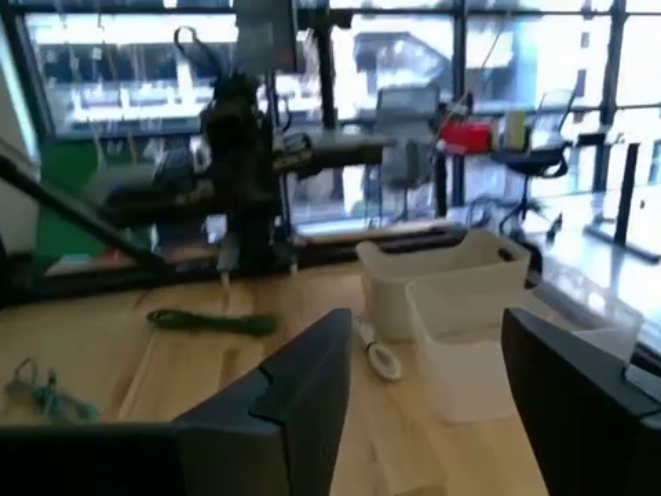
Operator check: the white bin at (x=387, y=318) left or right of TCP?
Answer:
left
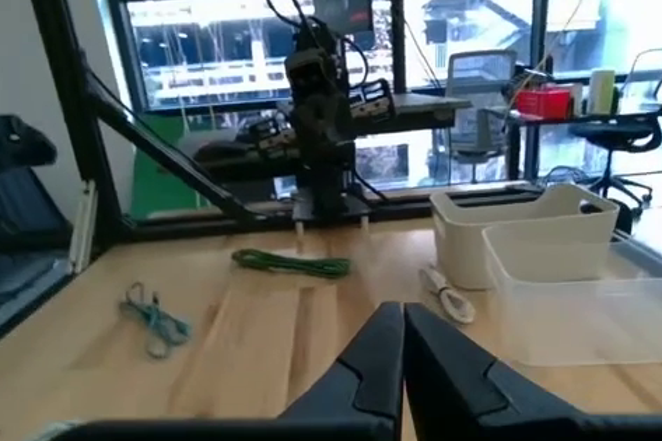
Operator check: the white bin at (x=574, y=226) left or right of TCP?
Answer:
right
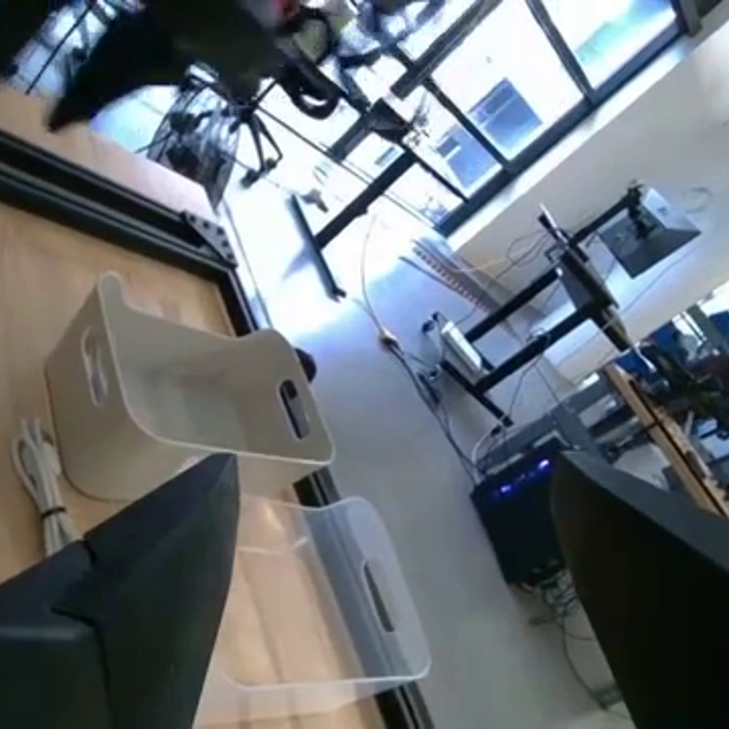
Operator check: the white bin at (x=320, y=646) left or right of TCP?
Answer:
left
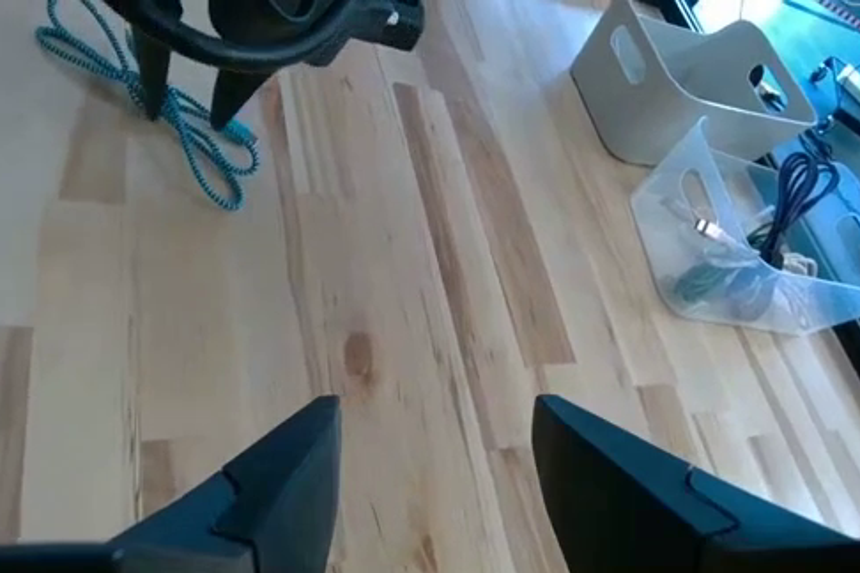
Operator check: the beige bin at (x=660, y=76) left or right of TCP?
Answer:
right
